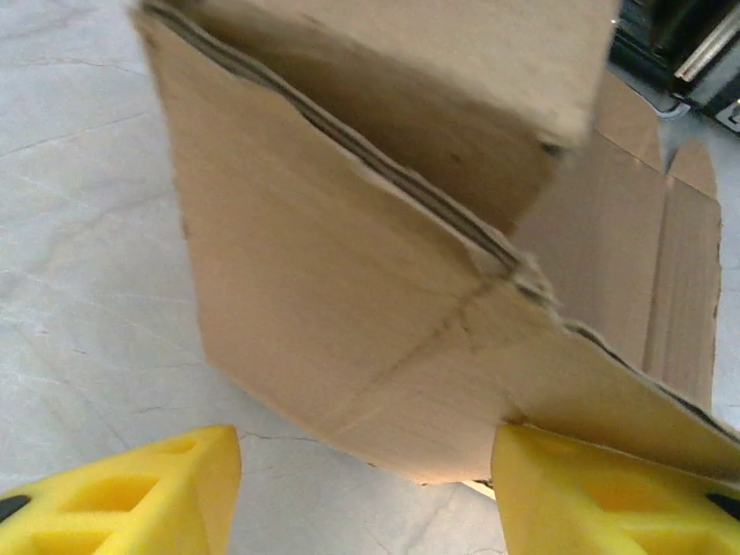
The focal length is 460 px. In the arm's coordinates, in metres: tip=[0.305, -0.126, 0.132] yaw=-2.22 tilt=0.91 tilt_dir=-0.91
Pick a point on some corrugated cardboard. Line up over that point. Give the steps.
Corrugated cardboard: at (368, 305)
Where the gripper would land: (281, 464)
Gap right in the picture ≈ -0.006 m, ignoring height (the point only appears right of the landing spot because of the viewpoint)
Gap up in the picture ≈ 0.024 m
Picture right, in the arm's axes = (cos(yaw), sin(yaw)) = (cos(-2.22), sin(-2.22)) = (-0.605, -0.797)
Picture up, in the arm's axes = (-sin(yaw), cos(yaw)) = (0.797, -0.605)
Move = gap right × picture right + gap up × picture up = -0.006 × (-0.605, -0.797) + 0.024 × (0.797, -0.605) = (0.023, -0.010) m
Target = tip + move = (0.305, -0.126) + (0.023, -0.010) = (0.328, -0.136) m
Length of the move = √(0.023² + (-0.010)²) = 0.025 m
Already lined up (within 0.02 m)? 0.025 ≥ 0.02, so no
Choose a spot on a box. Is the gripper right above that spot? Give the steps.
Box: at (409, 301)
Where the gripper would land: (281, 464)
Gap right in the picture ≈ -0.002 m
Gap up in the picture ≈ 0.022 m
Picture right, in the arm's axes = (cos(yaw), sin(yaw)) = (cos(-2.22), sin(-2.22)) = (-0.605, -0.797)
Picture up, in the arm's axes = (-sin(yaw), cos(yaw)) = (0.797, -0.605)
Move = gap right × picture right + gap up × picture up = -0.002 × (-0.605, -0.797) + 0.022 × (0.797, -0.605) = (0.019, -0.012) m
Target = tip + move = (0.305, -0.126) + (0.019, -0.012) = (0.324, -0.138) m
Length of the move = √(0.019² + (-0.012)²) = 0.022 m
Lined up (within 0.02 m)? 0.022 ≥ 0.02, so no
